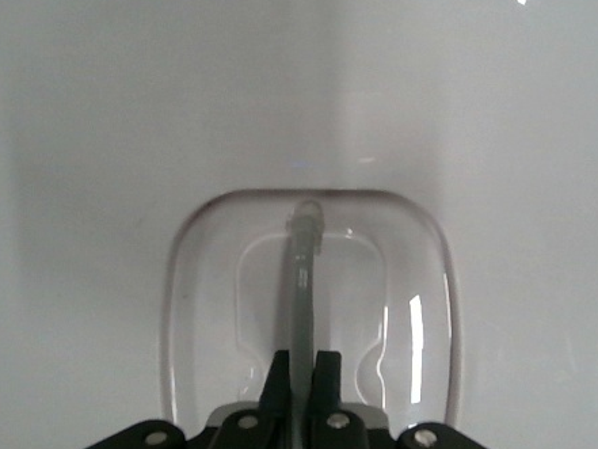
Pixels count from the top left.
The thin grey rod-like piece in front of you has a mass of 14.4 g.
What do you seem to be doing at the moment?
Gripping or reaching for a thin grey rod-like piece
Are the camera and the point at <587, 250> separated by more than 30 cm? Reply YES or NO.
NO
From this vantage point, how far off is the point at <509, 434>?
about 18 cm
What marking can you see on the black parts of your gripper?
Round silver screw heads
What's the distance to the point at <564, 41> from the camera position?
about 16 cm
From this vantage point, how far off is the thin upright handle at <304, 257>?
about 17 cm
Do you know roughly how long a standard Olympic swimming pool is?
A standard Olympic swimming pool is 50 metres long.
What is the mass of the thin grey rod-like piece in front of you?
The thin grey rod-like piece has a mass of 14.4 g.
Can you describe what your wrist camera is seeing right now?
I see a pale, glossy surface with a rounded-square, clear or pale shape in the middle, which has a raised or recessed outline inside it. A thin grey rod-like piece runs up its centre, and my black gripper with silver screws is at the bottom of the view.
